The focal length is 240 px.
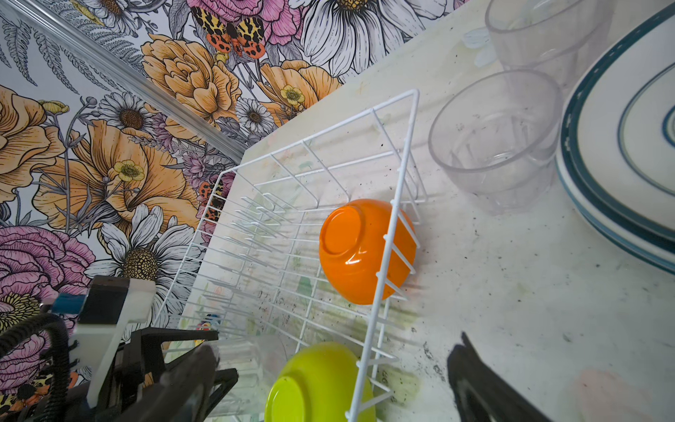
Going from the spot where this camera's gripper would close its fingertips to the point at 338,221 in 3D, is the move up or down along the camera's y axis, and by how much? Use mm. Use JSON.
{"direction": "up", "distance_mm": 53}

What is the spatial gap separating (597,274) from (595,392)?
0.073 metres

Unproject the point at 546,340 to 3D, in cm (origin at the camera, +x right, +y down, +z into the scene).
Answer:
(16.0, 8.0, 17.3)

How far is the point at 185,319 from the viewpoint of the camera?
0.626m

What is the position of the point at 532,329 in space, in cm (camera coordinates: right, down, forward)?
(15.5, 7.6, 18.1)

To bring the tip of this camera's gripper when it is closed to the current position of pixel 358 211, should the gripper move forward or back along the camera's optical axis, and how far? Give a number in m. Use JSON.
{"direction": "forward", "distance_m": 0.148}

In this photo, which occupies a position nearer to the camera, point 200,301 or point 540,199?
point 540,199

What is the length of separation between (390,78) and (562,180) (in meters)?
0.345

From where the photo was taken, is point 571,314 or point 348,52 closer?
point 571,314

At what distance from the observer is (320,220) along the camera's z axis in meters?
0.406

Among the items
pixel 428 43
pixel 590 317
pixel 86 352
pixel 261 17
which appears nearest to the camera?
pixel 590 317

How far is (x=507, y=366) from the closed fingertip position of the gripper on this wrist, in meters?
0.172

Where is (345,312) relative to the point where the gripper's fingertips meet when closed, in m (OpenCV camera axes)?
(0.019, 0.055, 0.207)

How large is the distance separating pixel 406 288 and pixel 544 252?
12.2 centimetres

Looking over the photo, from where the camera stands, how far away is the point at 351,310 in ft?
0.960

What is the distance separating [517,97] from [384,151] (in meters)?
0.192

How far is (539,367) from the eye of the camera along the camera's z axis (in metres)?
0.171

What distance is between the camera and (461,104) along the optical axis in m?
0.204

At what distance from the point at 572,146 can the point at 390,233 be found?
0.149 m

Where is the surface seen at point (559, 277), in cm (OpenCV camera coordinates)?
(17.7, 3.9, 18.2)

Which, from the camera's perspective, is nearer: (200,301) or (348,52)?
(348,52)

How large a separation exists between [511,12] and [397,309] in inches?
11.48

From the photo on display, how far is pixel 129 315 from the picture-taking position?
19.9 cm

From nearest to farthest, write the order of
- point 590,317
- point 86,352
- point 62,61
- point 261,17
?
point 590,317, point 86,352, point 261,17, point 62,61

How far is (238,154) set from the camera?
879mm

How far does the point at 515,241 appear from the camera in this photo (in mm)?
210

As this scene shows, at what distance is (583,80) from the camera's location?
184 millimetres
